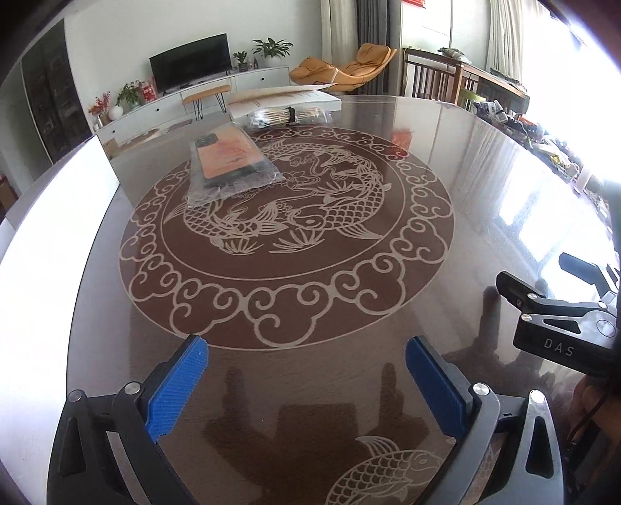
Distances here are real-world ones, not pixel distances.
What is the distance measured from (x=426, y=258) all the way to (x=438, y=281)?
0.072ft

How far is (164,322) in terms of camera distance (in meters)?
0.149

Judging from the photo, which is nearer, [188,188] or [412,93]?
[188,188]

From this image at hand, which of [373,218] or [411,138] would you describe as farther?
[411,138]

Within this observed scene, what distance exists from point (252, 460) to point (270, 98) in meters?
0.537

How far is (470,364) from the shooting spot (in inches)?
4.68

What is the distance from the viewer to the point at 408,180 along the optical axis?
234 mm

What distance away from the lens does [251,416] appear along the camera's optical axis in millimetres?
113

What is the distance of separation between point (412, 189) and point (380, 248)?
0.100m

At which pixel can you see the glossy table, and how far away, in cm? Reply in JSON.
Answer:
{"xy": [446, 163], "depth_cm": 26.4}

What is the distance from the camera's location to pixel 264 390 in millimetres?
122

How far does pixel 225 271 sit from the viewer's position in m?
0.173

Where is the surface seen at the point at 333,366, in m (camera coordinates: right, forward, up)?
(0.017, 0.129, -0.056)

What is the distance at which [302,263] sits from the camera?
17.3 cm

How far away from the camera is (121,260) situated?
0.619 ft

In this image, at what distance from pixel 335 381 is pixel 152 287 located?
6.14 inches

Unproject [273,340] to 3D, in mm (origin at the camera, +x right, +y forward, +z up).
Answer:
(-18, 140, -43)

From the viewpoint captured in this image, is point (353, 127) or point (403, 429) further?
point (353, 127)
